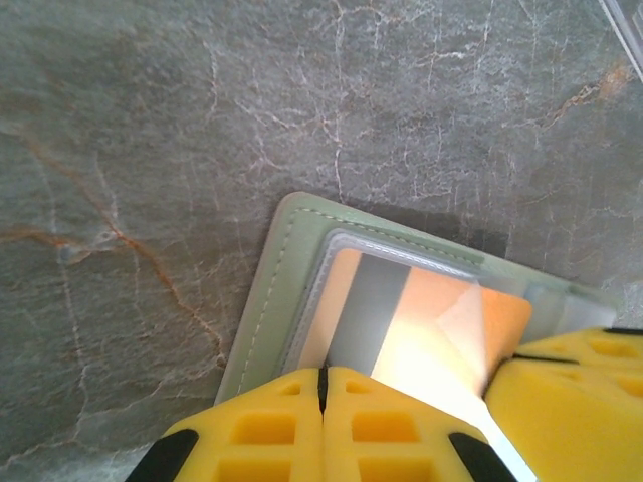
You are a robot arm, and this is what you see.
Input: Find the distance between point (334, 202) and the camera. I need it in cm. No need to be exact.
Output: Around 9cm.
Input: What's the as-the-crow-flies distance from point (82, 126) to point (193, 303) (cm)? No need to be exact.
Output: Around 4cm.
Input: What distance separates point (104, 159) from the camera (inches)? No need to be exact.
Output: Around 3in.
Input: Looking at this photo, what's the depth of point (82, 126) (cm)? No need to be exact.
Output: Around 6cm.
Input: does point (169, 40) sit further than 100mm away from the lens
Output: No.
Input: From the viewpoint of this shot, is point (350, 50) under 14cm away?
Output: Yes.
